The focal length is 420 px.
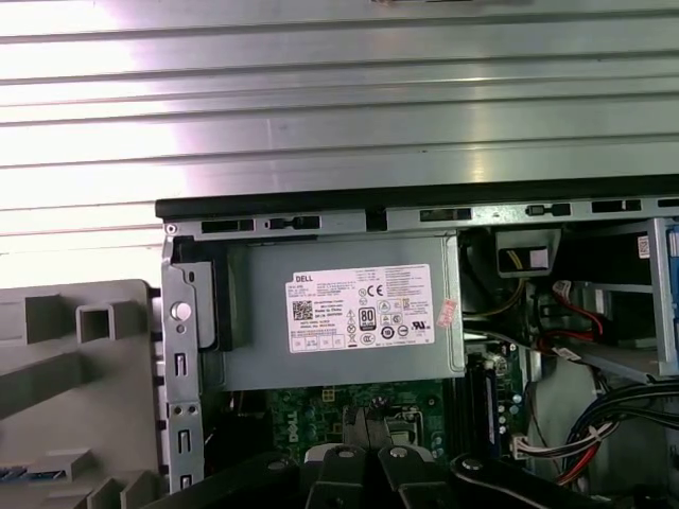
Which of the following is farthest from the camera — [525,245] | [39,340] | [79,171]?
[79,171]

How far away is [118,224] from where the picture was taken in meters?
0.38

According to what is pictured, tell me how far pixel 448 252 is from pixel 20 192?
0.38 m

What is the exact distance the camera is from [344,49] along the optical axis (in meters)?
0.38

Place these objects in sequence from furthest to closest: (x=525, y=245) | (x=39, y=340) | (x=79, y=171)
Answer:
(x=79, y=171) → (x=39, y=340) → (x=525, y=245)

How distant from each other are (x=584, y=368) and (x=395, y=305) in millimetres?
266

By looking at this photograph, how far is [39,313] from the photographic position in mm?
346

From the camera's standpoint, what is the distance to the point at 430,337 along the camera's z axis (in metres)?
0.23

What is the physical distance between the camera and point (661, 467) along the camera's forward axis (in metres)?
0.39

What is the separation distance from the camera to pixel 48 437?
0.36m

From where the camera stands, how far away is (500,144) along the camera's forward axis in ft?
1.26

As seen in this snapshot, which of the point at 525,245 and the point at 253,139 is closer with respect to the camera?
the point at 525,245

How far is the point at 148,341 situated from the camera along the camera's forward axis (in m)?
0.37

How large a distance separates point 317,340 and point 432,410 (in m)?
0.19

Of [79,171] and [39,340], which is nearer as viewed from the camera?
[39,340]

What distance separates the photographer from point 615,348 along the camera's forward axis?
0.29 m

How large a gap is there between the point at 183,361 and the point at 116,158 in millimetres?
253

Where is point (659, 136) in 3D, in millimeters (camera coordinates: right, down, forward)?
(298, -115, 385)

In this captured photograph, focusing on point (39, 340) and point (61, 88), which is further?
point (61, 88)

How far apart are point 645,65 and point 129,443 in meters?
0.58

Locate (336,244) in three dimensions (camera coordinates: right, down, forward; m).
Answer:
(-0.001, -0.008, 0.226)

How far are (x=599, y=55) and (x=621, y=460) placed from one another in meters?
0.38

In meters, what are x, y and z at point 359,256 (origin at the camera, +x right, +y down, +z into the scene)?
(0.011, -0.002, 0.226)
